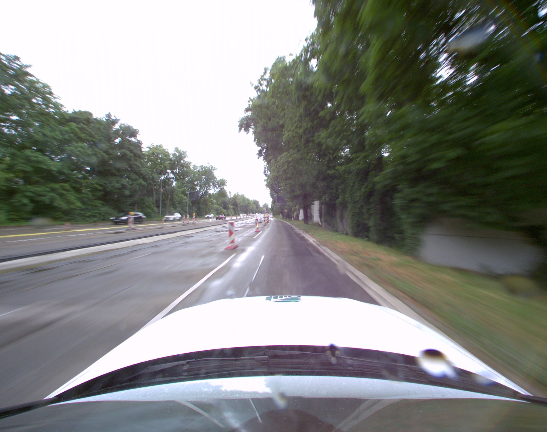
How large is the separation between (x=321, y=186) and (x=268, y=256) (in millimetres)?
13093

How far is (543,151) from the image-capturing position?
3539mm

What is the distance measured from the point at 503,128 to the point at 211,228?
25251mm

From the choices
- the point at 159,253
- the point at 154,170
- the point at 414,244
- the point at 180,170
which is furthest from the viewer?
the point at 154,170

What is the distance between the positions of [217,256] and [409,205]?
694cm

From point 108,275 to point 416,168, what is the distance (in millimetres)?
9503

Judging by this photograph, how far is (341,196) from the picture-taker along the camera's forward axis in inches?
665

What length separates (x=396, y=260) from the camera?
20.2ft

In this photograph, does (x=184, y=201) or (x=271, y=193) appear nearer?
(x=184, y=201)

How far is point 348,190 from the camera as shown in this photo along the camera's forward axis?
1559 cm

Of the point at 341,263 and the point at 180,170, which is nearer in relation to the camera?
the point at 341,263

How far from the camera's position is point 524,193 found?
4530mm

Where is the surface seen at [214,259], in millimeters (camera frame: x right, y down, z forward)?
(-2019, 1489, 7604)

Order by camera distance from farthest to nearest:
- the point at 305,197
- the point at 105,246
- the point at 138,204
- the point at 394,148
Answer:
the point at 138,204 → the point at 305,197 → the point at 105,246 → the point at 394,148

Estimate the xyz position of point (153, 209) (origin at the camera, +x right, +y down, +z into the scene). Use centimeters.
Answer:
(-2357, -123, 4357)

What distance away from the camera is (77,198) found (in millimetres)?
27446

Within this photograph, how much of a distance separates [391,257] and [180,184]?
67864 mm

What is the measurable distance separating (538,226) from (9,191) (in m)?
38.5

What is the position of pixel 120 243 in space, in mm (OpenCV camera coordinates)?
(-8202, 1474, 11958)

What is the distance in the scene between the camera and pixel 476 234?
6.45 metres

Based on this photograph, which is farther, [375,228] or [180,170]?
[180,170]

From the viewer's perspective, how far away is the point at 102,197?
115ft

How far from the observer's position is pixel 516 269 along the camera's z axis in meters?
5.84
